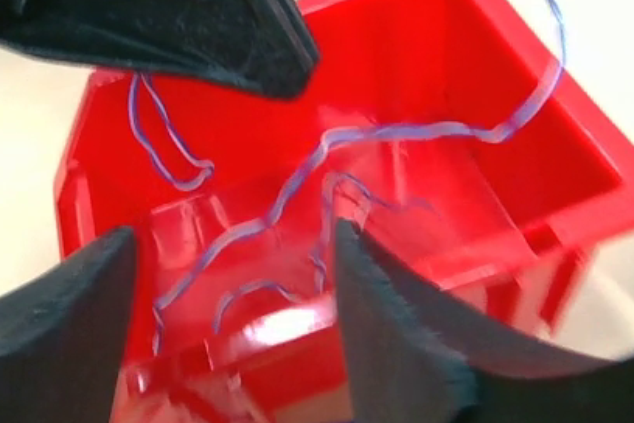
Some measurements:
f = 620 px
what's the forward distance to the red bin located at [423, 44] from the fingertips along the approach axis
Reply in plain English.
The approach depth from the fingertips to the red bin located at [423, 44] is about 10.2 centimetres.
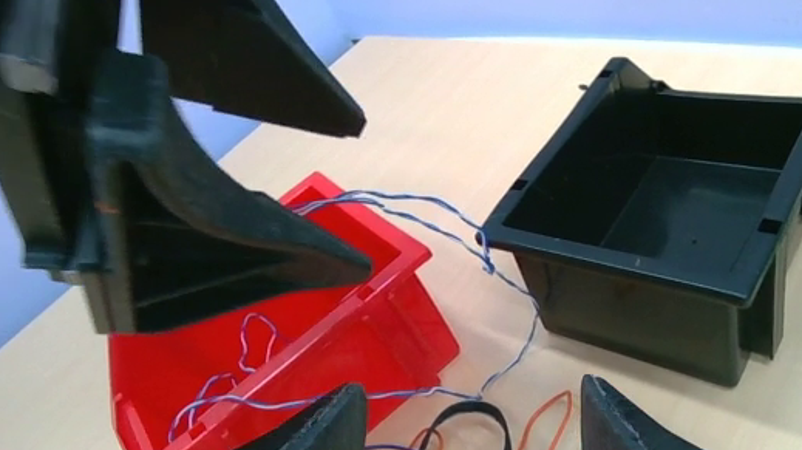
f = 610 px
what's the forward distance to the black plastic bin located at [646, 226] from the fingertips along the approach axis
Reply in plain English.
The approach depth from the fingertips to the black plastic bin located at [646, 226] is about 17.9 centimetres.
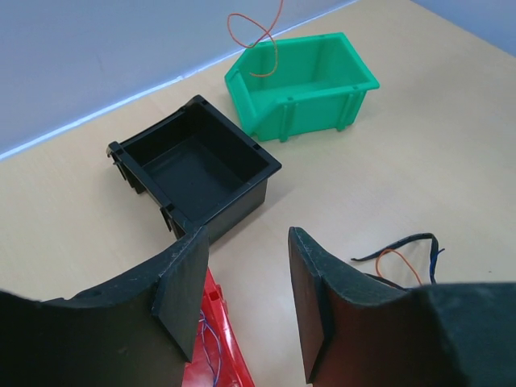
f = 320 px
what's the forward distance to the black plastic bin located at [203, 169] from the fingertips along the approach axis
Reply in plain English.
The approach depth from the fingertips to the black plastic bin located at [203, 169] is about 20.6 centimetres.
